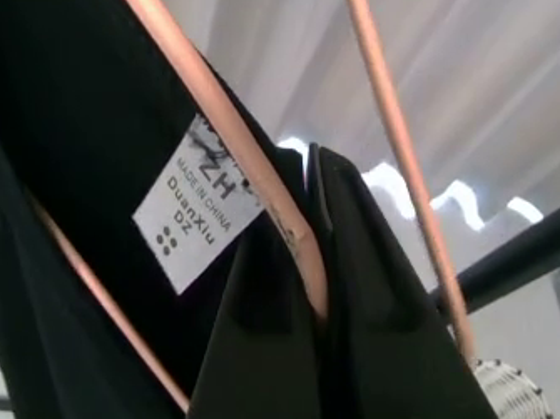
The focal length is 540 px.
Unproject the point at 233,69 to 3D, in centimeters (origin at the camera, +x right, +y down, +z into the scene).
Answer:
(-8.2, -24.9, 94.3)

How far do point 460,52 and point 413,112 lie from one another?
0.165m

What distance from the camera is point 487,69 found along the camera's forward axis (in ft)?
2.985

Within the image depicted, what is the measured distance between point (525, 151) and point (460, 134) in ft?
0.476

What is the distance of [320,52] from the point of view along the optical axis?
89.6 centimetres

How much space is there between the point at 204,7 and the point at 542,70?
0.566m

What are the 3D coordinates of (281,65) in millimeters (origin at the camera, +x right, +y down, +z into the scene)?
(4, -250, 927)

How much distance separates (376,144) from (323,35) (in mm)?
329

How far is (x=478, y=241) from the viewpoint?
138.6 cm

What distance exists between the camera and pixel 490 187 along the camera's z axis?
1218mm

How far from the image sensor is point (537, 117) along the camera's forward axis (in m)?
1.001

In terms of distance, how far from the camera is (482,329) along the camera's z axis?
4.245ft

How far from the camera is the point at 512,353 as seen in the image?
1276 mm

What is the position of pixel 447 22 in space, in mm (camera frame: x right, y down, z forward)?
(259, -290, 827)

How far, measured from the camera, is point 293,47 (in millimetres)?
890

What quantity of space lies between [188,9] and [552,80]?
0.621m

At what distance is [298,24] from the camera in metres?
0.846
